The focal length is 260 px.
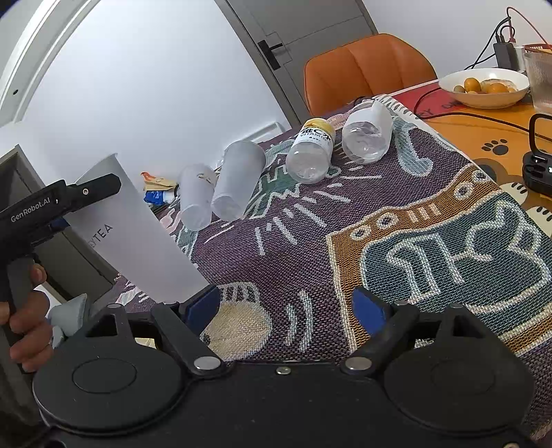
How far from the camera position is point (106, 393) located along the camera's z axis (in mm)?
37

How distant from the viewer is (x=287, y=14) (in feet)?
4.03

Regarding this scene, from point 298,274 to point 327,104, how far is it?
666mm

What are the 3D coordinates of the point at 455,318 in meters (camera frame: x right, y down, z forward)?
(0.062, 0.032, 0.074)

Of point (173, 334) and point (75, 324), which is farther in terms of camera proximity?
point (75, 324)

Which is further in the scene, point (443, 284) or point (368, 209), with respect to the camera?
point (368, 209)

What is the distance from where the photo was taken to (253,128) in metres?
1.74

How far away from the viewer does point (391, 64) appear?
2.226 feet

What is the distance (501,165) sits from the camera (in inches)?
8.22

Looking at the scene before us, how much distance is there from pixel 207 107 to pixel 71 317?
5.614 feet

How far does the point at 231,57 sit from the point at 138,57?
0.73 m

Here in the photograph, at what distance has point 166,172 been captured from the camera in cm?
193.0

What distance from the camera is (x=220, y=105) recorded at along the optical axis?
1.63m

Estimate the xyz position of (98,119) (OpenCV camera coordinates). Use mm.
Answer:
(-1558, -925, 1600)

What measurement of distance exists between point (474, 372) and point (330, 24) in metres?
1.84

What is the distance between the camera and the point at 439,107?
1.228 ft

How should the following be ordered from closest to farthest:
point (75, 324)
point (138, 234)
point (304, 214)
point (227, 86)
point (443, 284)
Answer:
point (443, 284) → point (138, 234) → point (304, 214) → point (75, 324) → point (227, 86)

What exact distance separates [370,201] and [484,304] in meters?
0.16

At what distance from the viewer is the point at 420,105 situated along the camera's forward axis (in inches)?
16.39

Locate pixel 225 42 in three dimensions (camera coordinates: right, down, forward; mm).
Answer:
(-384, -1237, 1353)

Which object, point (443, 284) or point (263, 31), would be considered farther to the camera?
point (263, 31)

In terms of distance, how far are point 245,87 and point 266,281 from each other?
1664mm

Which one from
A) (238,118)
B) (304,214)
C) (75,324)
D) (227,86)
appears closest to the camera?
(304,214)
